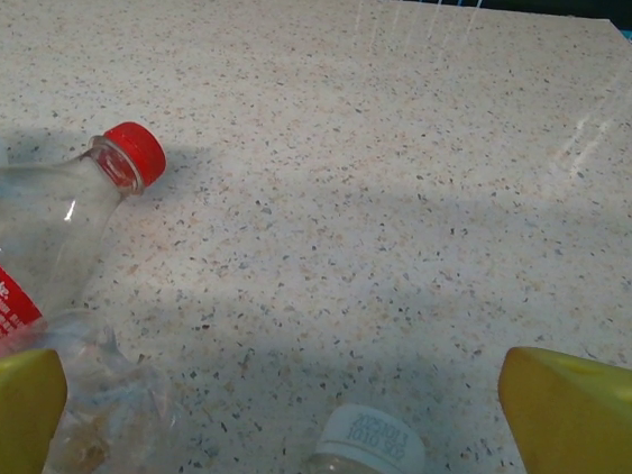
If I put my fingers on the right side of the red-labelled bottle located at [16, 251], from the camera's view, are they between the red-labelled bottle located at [16, 251] and the white-capped bottle located at [368, 440]?
=> Yes
If you're looking at the red-labelled bottle located at [16, 251] in the image and want to look at the white-capped bottle located at [368, 440] next, which way do you shift your gaze, left or right?
=> Right
